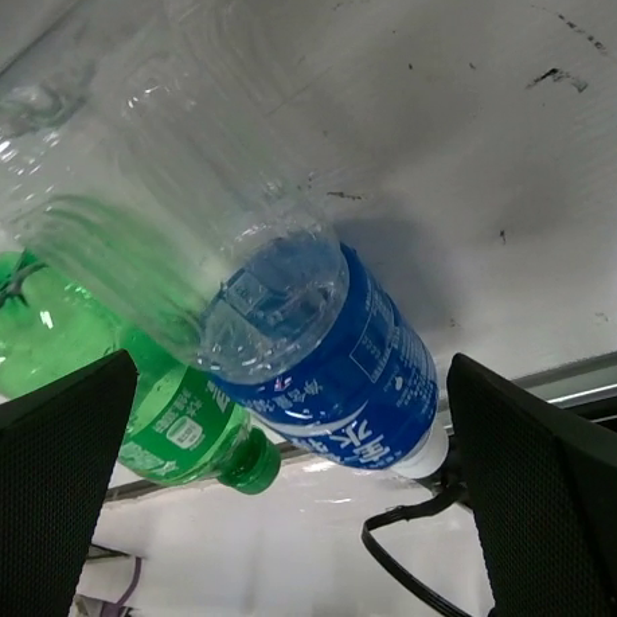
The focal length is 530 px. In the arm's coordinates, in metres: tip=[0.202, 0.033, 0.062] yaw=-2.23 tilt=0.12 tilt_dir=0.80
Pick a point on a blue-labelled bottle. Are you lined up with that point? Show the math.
Blue-labelled bottle: pixel (121, 152)
Where the gripper would land: (296, 327)
Error right in the picture ≈ -0.065 m
Error up in the picture ≈ 0.025 m
Picture right, in the arm's axes = (cos(yaw), sin(yaw)) = (cos(-2.23), sin(-2.23)) = (-0.612, -0.790)
Picture up, in the arm's axes = (-sin(yaw), cos(yaw)) = (0.790, -0.612)
Move = error right × picture right + error up × picture up = -0.065 × (-0.612, -0.790) + 0.025 × (0.790, -0.612) = (0.060, 0.036) m
Target = tip + move = (0.202, 0.033) + (0.060, 0.036) = (0.262, 0.069) m
Distance to move = √(0.060² + 0.036²) = 0.070 m
Lined up (within 0.02 m)? 0.070 ≥ 0.02, so no
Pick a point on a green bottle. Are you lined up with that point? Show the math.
Green bottle: pixel (38, 327)
Where the gripper would land: (296, 327)
Error right in the picture ≈ -0.089 m
Error up in the picture ≈ -0.017 m
Picture right, in the arm's axes = (cos(yaw), sin(yaw)) = (cos(-2.23), sin(-2.23)) = (-0.612, -0.790)
Picture up, in the arm's axes = (-sin(yaw), cos(yaw)) = (0.790, -0.612)
Move = error right × picture right + error up × picture up = -0.089 × (-0.612, -0.790) + (-0.017) × (0.790, -0.612) = (0.041, 0.081) m
Target = tip + move = (0.202, 0.033) + (0.041, 0.081) = (0.243, 0.114) m
Distance to move = √(0.041² + 0.081²) = 0.091 m
Lined up (within 0.02 m)? 0.091 ≥ 0.02, so no
